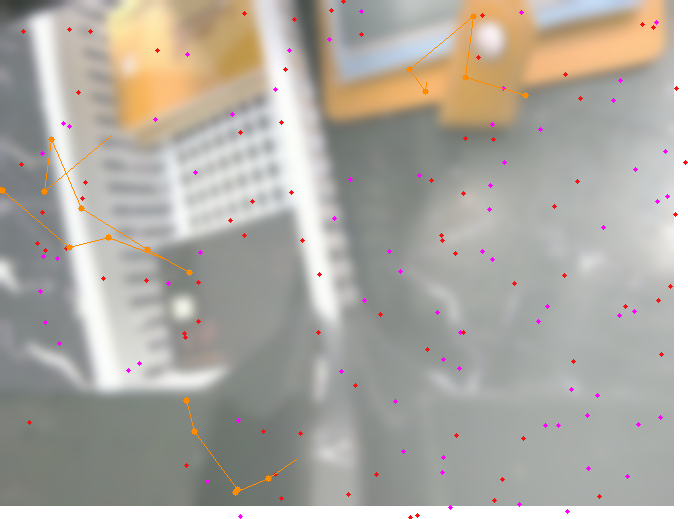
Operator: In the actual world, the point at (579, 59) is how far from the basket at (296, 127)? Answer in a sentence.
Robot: The point at (579, 59) and the basket at (296, 127) sit about 86mm from each other.
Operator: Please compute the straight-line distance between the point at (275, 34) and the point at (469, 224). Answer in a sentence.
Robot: The distance of the point at (275, 34) from the point at (469, 224) is about 87mm.
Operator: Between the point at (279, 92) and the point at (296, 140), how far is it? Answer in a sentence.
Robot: The 3D distance between the point at (296, 140) and the point at (279, 92) comes to 16mm.
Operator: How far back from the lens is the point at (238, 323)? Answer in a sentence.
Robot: The point at (238, 323) has a depth from the camera of 185mm.
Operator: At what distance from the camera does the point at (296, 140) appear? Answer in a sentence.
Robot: The z-distance from the camera to the point at (296, 140) is 140mm.
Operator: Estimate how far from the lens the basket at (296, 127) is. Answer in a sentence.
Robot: The distance between the lens and the basket at (296, 127) is 140mm.
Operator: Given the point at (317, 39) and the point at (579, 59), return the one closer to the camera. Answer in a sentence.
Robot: The nearer to the camera, of the point at (317, 39) and the point at (579, 59), is the point at (579, 59).
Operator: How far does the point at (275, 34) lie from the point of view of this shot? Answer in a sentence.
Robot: Along the camera's viewing axis, the point at (275, 34) is 142mm out.
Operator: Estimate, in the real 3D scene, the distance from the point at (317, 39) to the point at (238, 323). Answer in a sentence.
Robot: distance from the point at (317, 39) to the point at (238, 323) is roughly 114mm
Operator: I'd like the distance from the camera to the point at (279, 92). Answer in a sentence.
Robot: The depth at the point at (279, 92) is 141mm.
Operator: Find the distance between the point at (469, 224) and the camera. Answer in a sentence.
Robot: The point at (469, 224) appears at a camera distance of 152mm.
